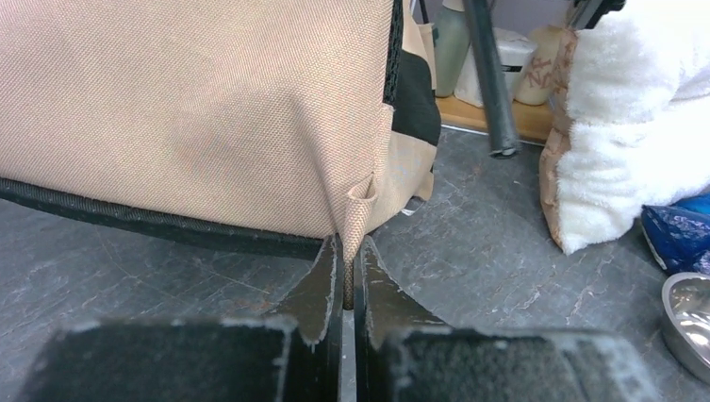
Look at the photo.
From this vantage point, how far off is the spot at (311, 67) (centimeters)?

13.6

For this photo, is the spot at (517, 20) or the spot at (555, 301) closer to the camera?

spot at (555, 301)

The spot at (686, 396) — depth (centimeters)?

36.9

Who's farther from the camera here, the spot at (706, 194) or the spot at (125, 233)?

spot at (706, 194)

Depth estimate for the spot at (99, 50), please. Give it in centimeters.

15.5

